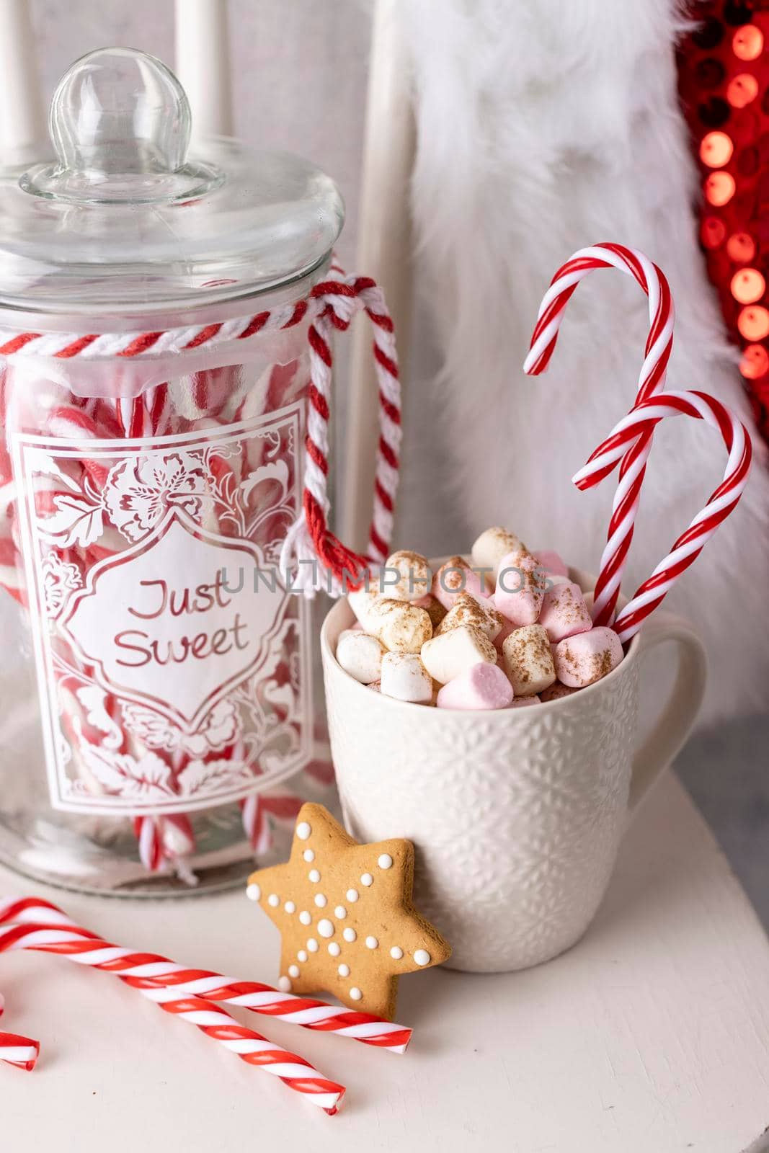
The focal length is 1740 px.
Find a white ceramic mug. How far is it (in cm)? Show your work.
Pixel: (507, 795)
Opposite edges: (355, 836), (680, 746)
Apparent span = sqrt((680 - 355)^2 + (836 - 746)^2) = 337 px
Actual span ≈ 9.4 cm
Depth = focal length * actual span / apparent span = 1740 * 9.4 / 337 = 48.5 cm
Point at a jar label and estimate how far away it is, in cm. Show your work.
Pixel: (166, 616)
Opposite edges: (159, 439), (173, 810)
Apparent span = sqrt((173 - 159)^2 + (810 - 439)^2) = 371 px
Actual span ≈ 11.0 cm
Depth = focal length * actual span / apparent span = 1740 * 11.0 / 371 = 51.6 cm
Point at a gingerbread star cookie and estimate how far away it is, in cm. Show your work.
Pixel: (346, 916)
Opposite edges: (295, 828), (394, 1010)
Apparent span = sqrt((394 - 295)^2 + (1010 - 828)^2) = 207 px
Actual span ≈ 5.8 cm
Depth = focal length * actual span / apparent span = 1740 * 5.8 / 207 = 48.8 cm
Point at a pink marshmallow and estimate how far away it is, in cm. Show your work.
Pixel: (520, 588)
Opposite edges: (519, 628), (520, 553)
Apparent span = sqrt((520 - 519)^2 + (628 - 553)^2) = 75 px
Actual span ≈ 2.1 cm
Depth = focal length * actual span / apparent span = 1740 * 2.1 / 75 = 48.7 cm
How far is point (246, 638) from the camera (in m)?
0.532
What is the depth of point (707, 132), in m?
0.541
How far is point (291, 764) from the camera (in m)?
0.564
